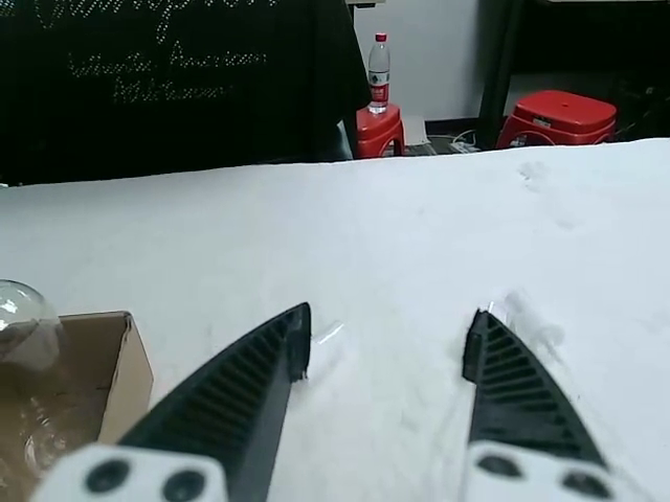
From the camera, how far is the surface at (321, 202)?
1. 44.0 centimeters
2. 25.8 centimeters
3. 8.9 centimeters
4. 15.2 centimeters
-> 1. 44.0 centimeters
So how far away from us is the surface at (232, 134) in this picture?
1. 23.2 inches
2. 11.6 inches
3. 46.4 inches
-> 1. 23.2 inches
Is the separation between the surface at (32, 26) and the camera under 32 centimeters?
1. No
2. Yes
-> 1. No
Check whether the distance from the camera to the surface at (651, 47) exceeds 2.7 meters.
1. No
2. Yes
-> 1. No
